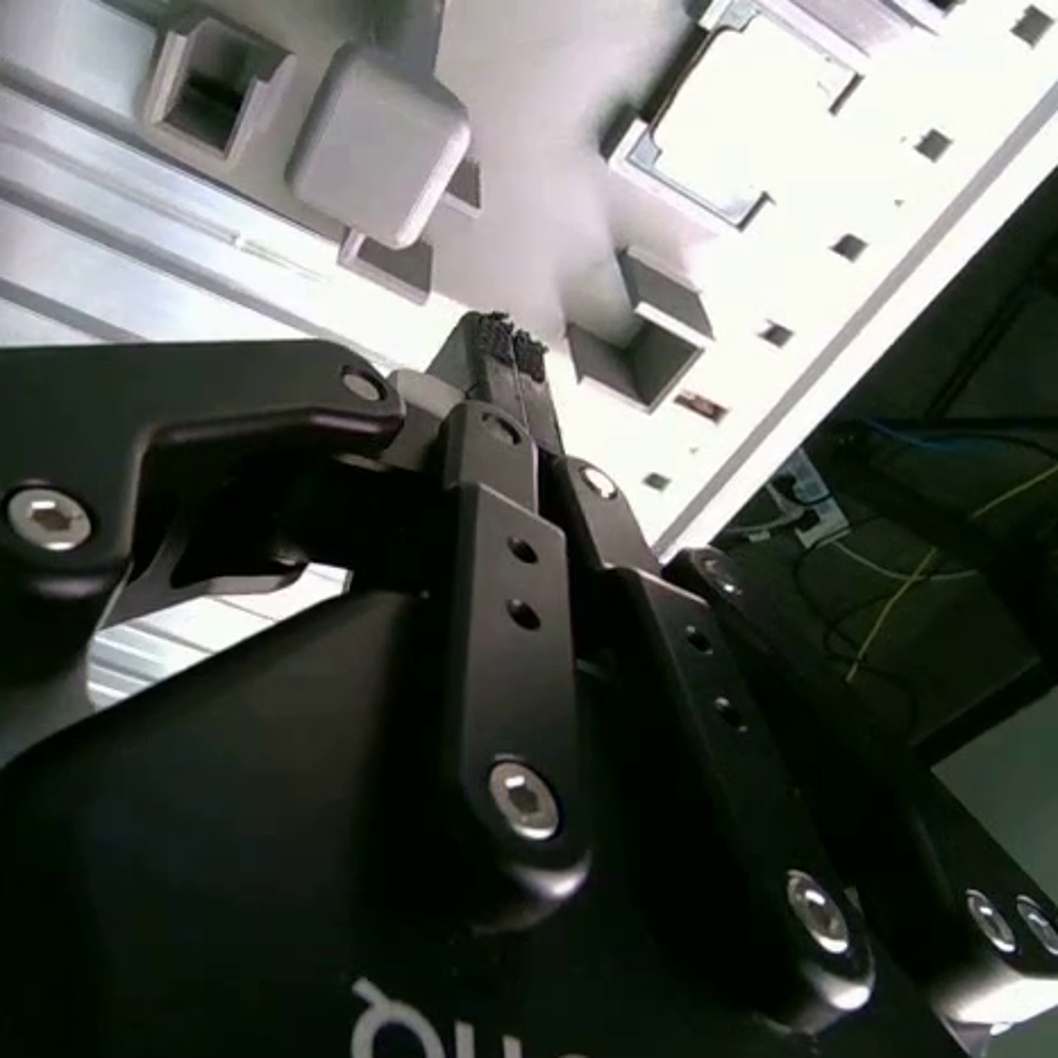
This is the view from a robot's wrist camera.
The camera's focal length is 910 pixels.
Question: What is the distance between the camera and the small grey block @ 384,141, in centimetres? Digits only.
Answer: 16.8

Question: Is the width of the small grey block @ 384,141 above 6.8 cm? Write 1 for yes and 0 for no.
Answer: 0

